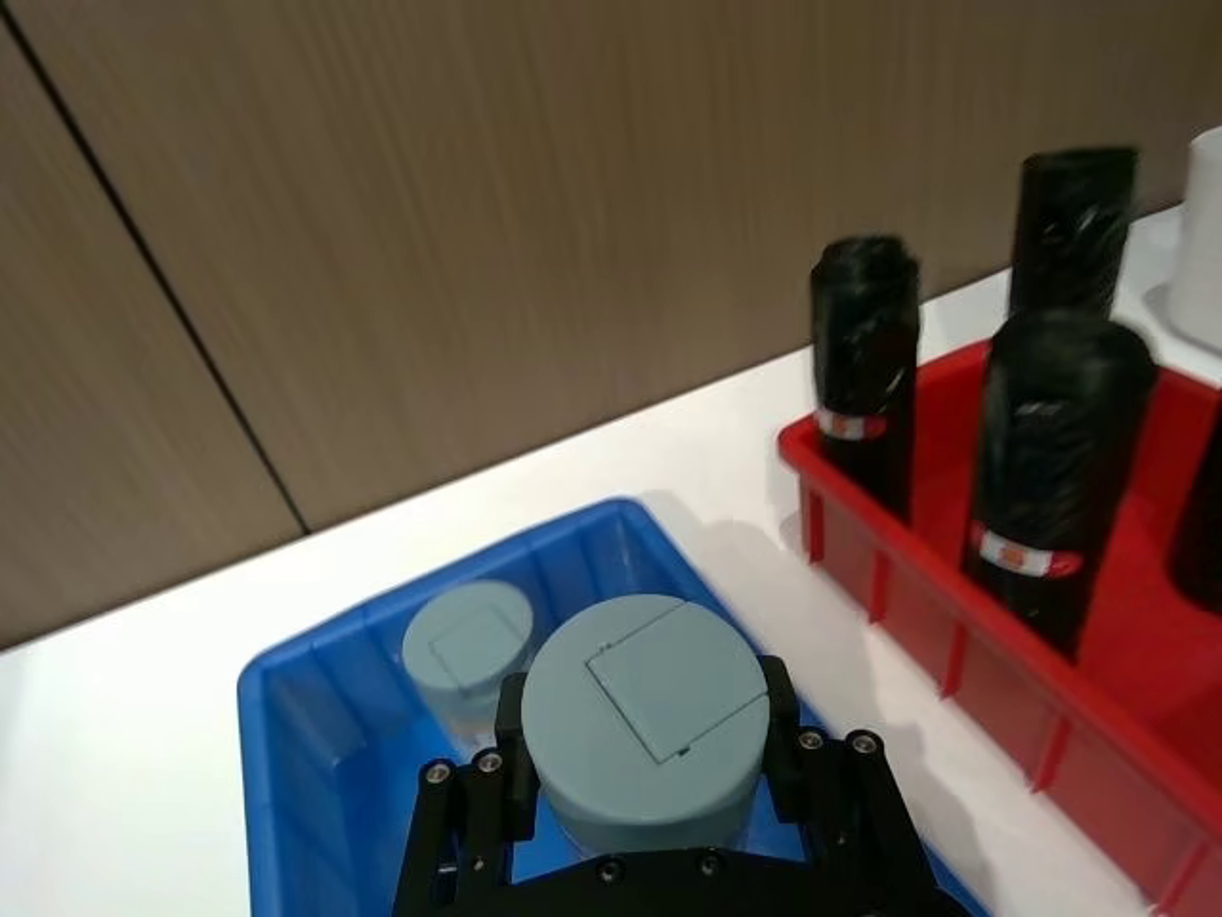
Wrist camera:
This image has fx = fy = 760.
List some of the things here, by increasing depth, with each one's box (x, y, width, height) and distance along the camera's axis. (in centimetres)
black bottle: [964, 311, 193, 346], 20.5 cm
red plastic tray: [779, 344, 443, 573], 21.3 cm
white cylindrical container: [401, 581, 134, 176], 26.3 cm
black bottle: [810, 237, 110, 285], 28.4 cm
black bottle: [1010, 147, 128, 170], 31.2 cm
blue plastic tray: [239, 499, 563, 418], 32.2 cm

